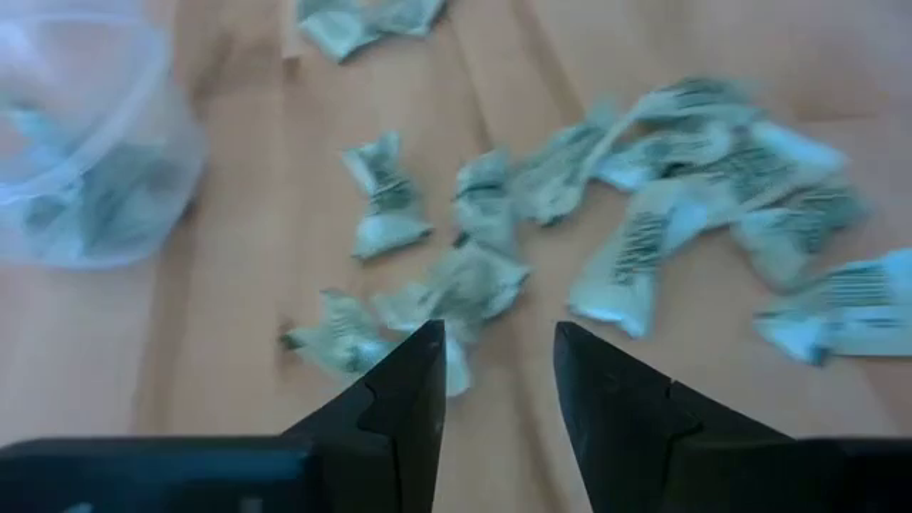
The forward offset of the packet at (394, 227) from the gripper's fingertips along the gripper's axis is 0.060 m.
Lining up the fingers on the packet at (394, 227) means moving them 0.034 m left and 0.011 m up.
